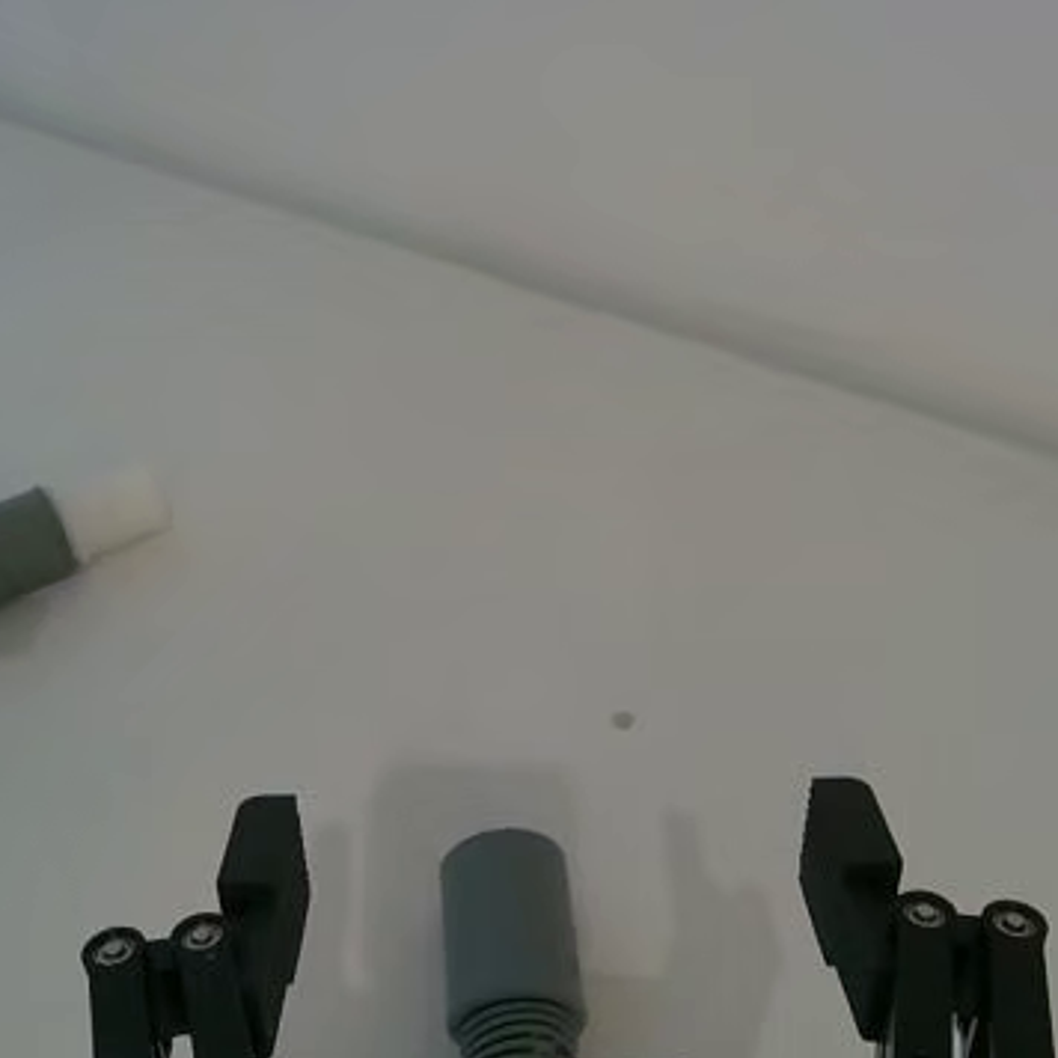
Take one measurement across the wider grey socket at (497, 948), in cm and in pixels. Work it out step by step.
Actual span ≈ 2.5 cm
Endpoints: (443, 952), (577, 943)
Apparent span = √((577 − 443)² + (952 − 943)²) = 134 px
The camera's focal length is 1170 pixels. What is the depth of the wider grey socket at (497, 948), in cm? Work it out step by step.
Distance = focal length × actual span / apparent span = 1170 × 2.5 / 134 = 21.8 cm
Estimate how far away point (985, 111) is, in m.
0.316
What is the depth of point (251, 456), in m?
0.341
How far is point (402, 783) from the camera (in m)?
0.274
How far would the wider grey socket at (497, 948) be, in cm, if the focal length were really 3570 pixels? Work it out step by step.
Distance = focal length × actual span / apparent span = 3570 × 2.5 / 134 = 66.6 cm
